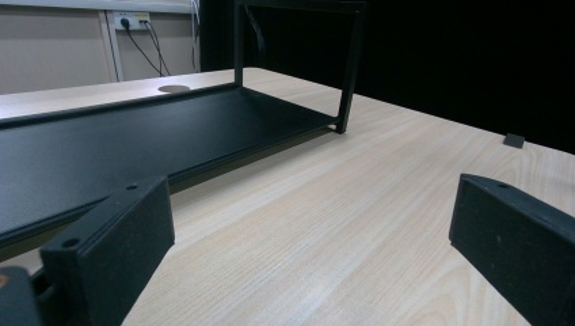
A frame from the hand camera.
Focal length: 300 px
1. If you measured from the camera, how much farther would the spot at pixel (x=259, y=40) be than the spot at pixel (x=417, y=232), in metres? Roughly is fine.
~1.16 m.
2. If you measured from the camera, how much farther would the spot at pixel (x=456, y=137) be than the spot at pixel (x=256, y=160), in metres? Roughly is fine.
~0.10 m.
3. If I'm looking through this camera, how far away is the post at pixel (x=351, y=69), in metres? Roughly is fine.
~0.36 m.
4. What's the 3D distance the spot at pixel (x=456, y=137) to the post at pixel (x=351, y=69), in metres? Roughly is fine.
~0.18 m.
